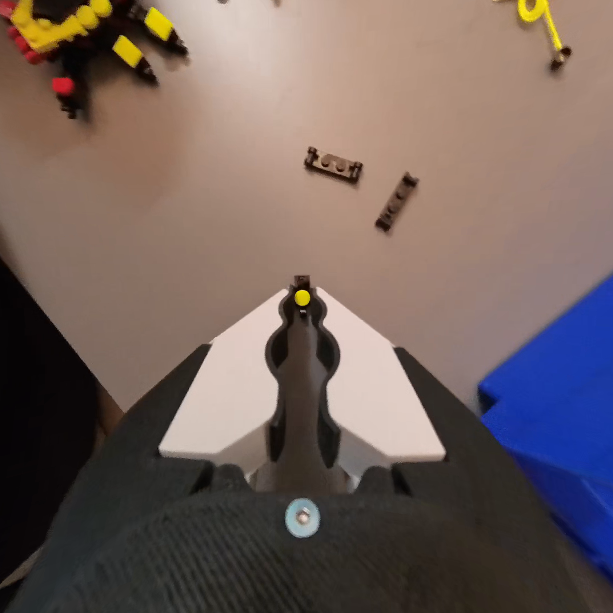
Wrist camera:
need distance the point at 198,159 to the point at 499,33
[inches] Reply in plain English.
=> The real-world distance between the point at 198,159 and the point at 499,33 is approximately 6.3 in.
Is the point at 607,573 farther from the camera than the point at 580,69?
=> Nope.
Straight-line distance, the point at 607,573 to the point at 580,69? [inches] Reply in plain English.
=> The 3D distance between the point at 607,573 and the point at 580,69 comes to 9.1 in.
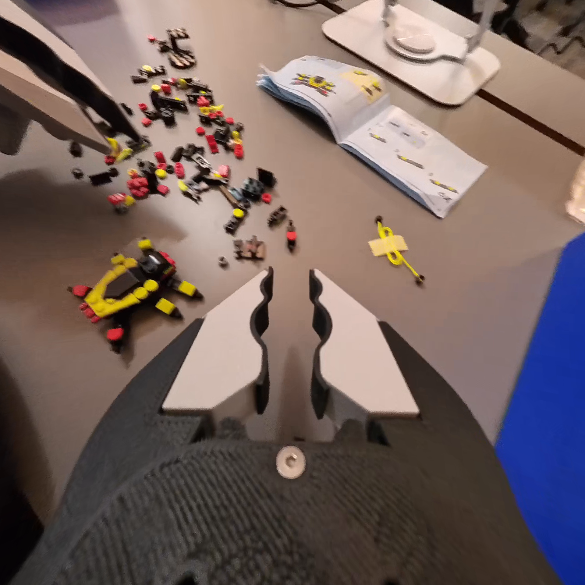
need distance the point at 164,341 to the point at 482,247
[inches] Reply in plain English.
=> The real-world distance between the point at 164,341 and the point at 482,247 is approximately 11.4 in.
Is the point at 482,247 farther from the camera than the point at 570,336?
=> Yep.
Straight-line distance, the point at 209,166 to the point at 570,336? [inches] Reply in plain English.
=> The 3D distance between the point at 209,166 and the point at 570,336 comes to 12.4 in.
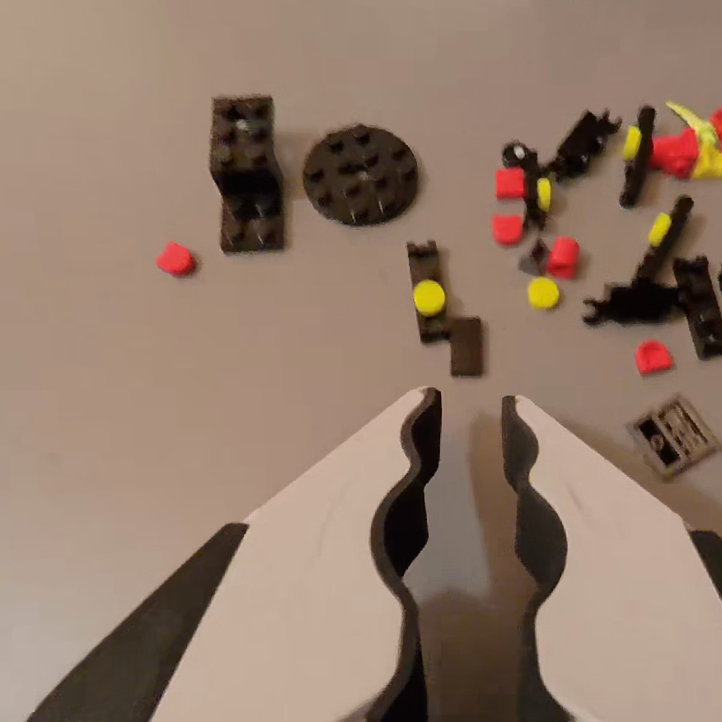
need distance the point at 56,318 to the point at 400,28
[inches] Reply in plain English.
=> The real-world distance between the point at 56,318 and the point at 400,28 is approximately 5.2 in.
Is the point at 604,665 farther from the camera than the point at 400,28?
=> Nope.
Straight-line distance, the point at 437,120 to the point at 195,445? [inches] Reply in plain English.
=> The 3D distance between the point at 437,120 and the point at 195,445 comes to 4.6 in.
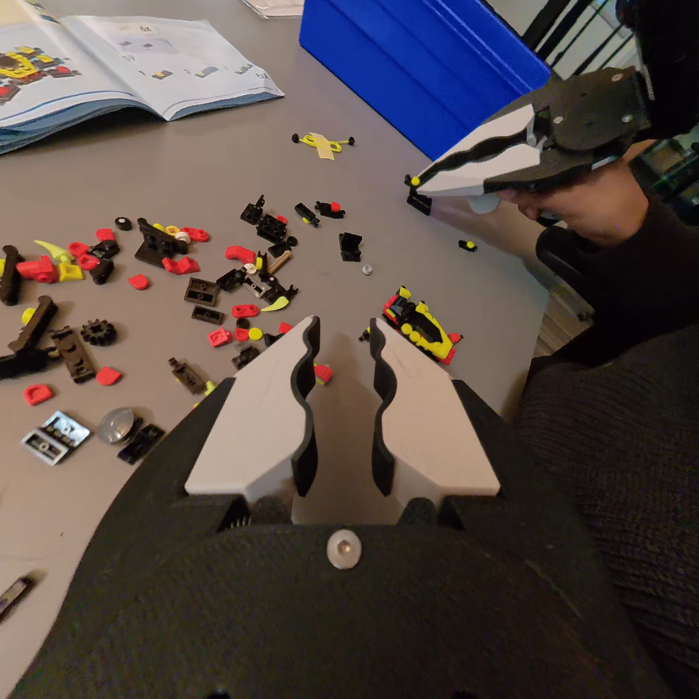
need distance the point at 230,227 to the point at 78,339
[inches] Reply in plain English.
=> The real-world distance between the point at 230,227 and the point at 78,339 is approximately 4.5 in.
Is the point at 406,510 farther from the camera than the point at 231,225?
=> Nope.
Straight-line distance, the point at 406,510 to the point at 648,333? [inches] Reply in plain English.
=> The 3D distance between the point at 406,510 and the point at 648,333 comes to 14.9 in.
